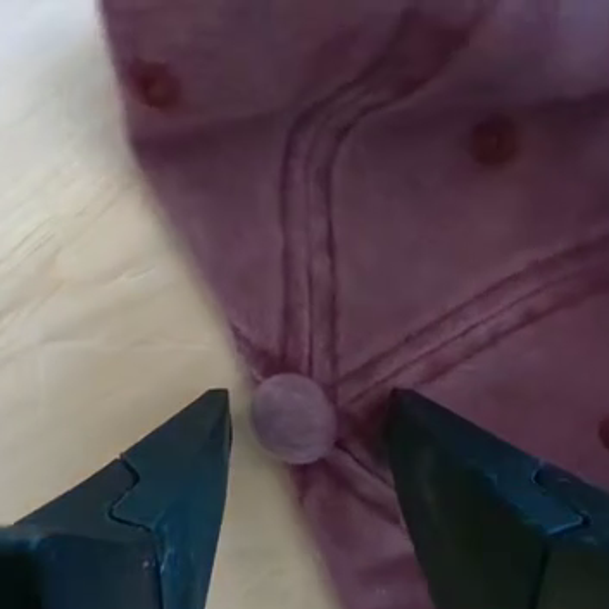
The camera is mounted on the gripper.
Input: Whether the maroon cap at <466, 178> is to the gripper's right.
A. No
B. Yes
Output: B
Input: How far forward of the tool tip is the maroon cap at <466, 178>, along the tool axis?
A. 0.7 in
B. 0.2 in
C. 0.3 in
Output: A
